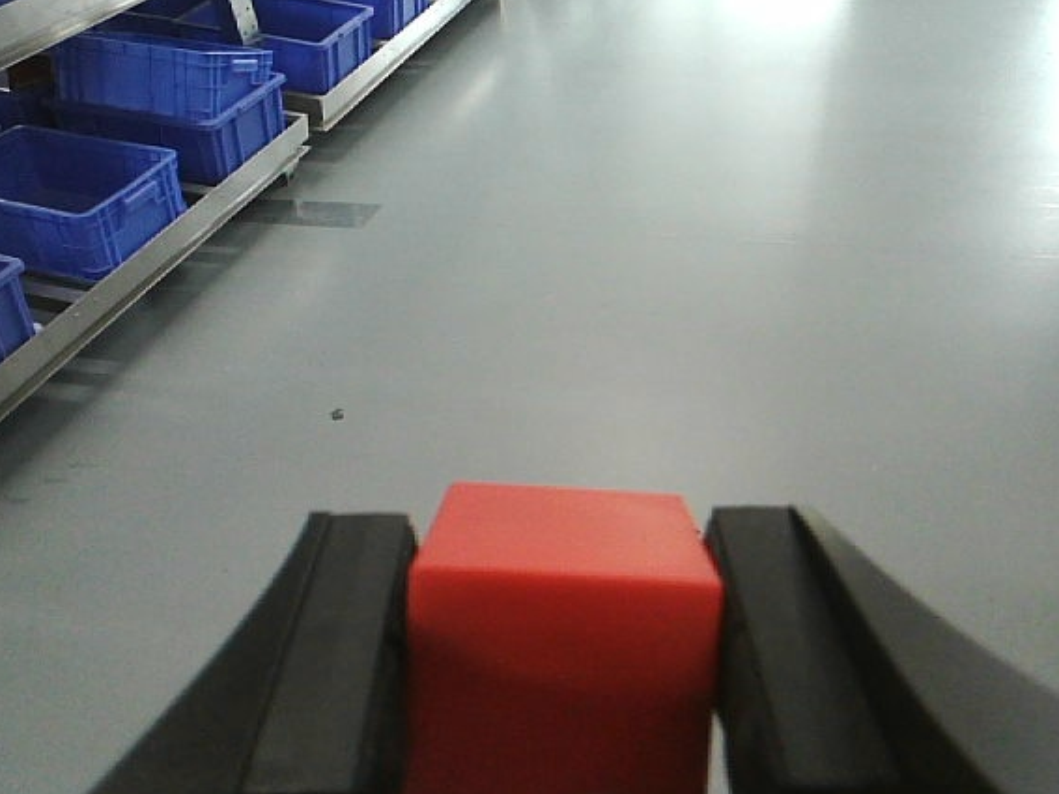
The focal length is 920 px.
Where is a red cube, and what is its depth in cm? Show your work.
Position in the image: (559, 641)
Edge pixels: (408, 640), (717, 646)
Size in pixels = √((717 − 408)² + (646 − 640)²) = 309 px
Physical size ≈ 3.4 cm
Distance from the camera = focal length × physical size / size in pixels = 920 × 3.4 / 309 = 10.1 cm
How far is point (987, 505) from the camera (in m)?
1.401
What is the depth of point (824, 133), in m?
2.519
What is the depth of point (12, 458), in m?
1.839
